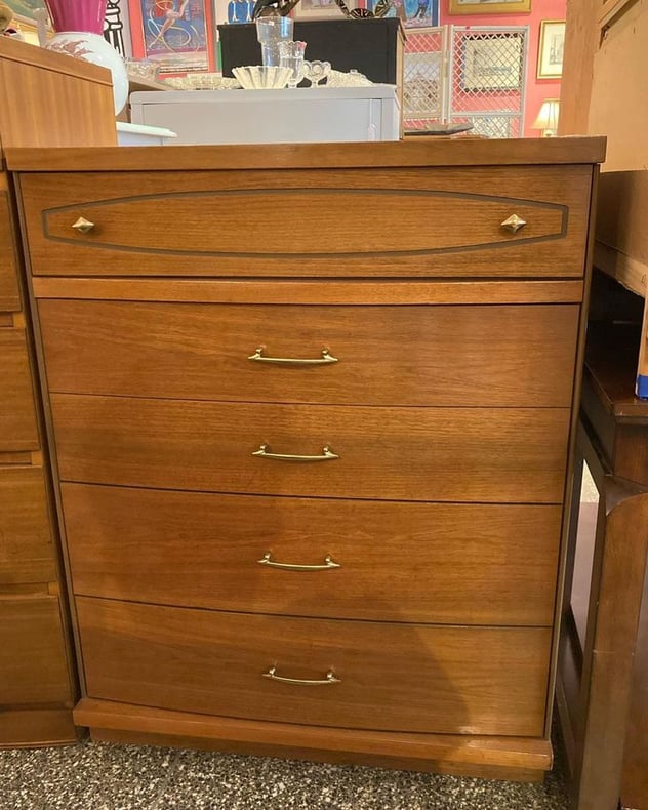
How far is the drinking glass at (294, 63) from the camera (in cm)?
139.3
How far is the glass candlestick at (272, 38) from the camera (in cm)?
138.7
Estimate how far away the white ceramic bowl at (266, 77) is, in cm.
136.7
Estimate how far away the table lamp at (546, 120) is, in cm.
447.3
